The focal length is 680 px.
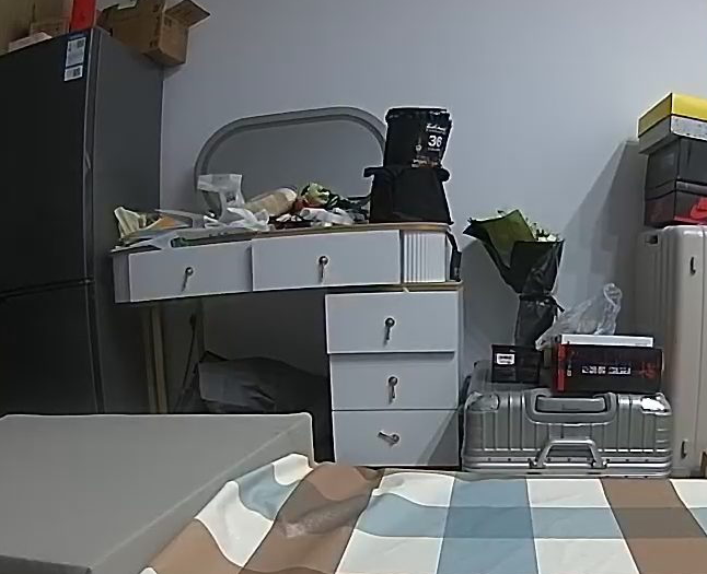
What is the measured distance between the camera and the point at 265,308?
2.18 metres

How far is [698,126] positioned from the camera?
1.60 m

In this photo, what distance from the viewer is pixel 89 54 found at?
5.983ft

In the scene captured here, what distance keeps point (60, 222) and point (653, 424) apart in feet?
5.47

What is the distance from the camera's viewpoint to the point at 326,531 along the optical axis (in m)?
0.45

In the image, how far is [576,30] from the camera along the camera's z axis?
2.04m

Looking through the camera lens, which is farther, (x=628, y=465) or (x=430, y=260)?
(x=430, y=260)

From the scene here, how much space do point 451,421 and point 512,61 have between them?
46.71 inches

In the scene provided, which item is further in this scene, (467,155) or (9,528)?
(467,155)

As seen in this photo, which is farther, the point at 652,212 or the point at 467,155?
the point at 467,155

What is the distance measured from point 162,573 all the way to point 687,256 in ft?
4.93

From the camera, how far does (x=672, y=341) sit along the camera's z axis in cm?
154.8

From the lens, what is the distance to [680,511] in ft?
1.49

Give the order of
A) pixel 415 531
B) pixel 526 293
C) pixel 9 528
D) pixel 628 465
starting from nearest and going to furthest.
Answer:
pixel 9 528
pixel 415 531
pixel 628 465
pixel 526 293

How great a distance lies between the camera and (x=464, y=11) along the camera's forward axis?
6.903 feet

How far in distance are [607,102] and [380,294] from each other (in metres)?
1.01

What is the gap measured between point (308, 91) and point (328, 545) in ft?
6.46

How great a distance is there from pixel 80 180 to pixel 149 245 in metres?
0.29

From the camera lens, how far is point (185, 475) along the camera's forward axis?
469 mm

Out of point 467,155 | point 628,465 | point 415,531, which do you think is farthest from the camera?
point 467,155

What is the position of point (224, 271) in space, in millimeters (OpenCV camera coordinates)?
(-341, -51, 1787)

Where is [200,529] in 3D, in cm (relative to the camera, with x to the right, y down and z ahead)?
(-10.0, 14.7, 40.0)

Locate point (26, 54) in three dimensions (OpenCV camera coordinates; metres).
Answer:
(-1.030, -0.793, 1.869)
